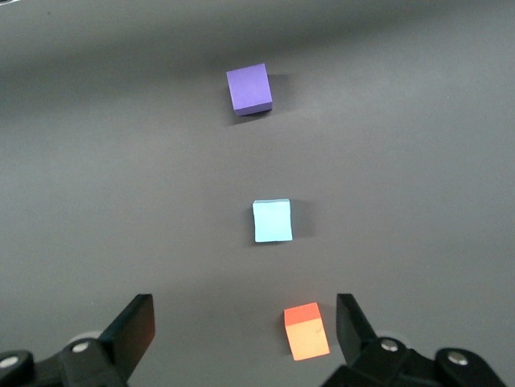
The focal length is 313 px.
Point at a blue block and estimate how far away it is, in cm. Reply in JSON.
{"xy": [272, 220], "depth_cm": 49.8}
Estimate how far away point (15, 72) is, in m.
0.55
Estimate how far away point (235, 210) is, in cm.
55.5
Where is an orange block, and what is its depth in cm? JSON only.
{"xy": [307, 331], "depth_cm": 50.7}
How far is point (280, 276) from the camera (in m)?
0.56
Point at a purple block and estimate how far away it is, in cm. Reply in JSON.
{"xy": [248, 89], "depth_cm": 48.3}
